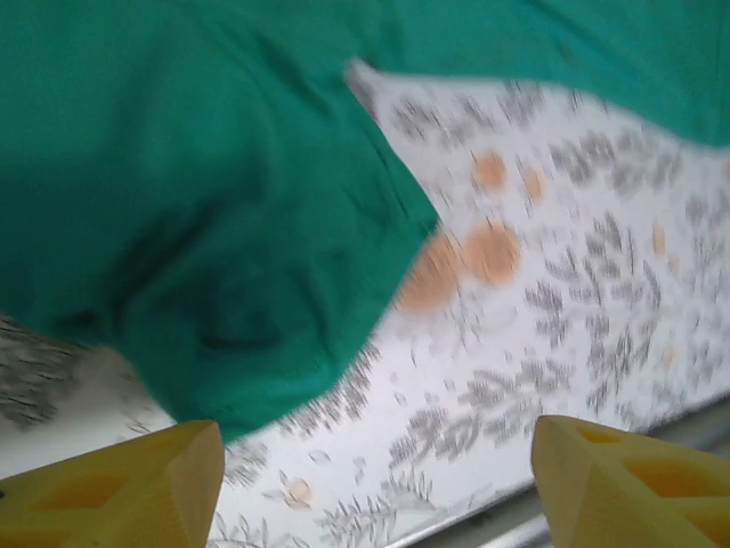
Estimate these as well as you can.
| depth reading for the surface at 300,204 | 163 mm |
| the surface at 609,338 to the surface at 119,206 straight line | 238 mm |
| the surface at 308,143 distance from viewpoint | 163 mm |
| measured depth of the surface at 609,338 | 238 mm |
